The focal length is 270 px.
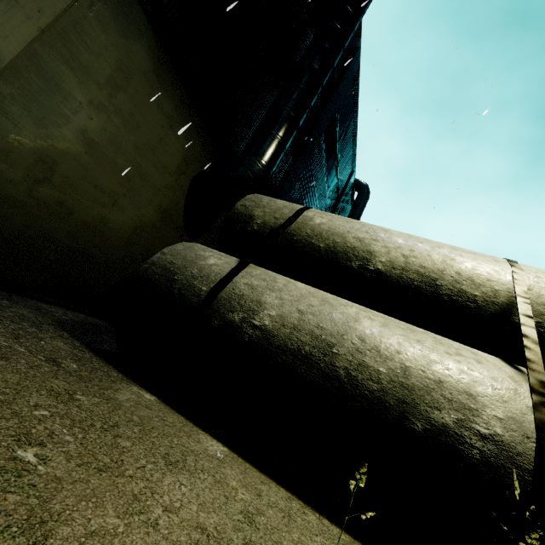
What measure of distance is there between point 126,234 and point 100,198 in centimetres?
89

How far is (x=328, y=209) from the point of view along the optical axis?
18.0m

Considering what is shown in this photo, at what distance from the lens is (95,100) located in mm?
4352

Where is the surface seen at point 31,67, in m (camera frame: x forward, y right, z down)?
(3.59, -3.17, -2.70)

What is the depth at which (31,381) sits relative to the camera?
76.4 inches

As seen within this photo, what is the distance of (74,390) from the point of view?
213 cm

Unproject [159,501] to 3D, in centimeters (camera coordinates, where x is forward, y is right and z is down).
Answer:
(143, -59, 120)

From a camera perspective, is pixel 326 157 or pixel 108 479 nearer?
pixel 108 479

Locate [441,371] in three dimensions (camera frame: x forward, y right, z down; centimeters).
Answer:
(244, 151, 89)

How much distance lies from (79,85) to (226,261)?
3523 millimetres

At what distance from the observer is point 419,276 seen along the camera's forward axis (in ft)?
12.0

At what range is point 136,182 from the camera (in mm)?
5438

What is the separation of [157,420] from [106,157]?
4530mm

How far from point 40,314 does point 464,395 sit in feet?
16.3

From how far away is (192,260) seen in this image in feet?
11.9

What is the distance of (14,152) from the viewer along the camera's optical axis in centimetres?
371

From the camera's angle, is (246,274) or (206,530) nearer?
(206,530)

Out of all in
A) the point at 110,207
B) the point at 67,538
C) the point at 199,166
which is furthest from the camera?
the point at 199,166

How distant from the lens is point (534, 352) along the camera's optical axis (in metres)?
2.58

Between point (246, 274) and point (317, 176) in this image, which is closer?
point (246, 274)

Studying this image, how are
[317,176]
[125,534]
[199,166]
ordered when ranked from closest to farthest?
[125,534], [199,166], [317,176]

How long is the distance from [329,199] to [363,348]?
1597 centimetres

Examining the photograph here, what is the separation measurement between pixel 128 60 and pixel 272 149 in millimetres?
3289
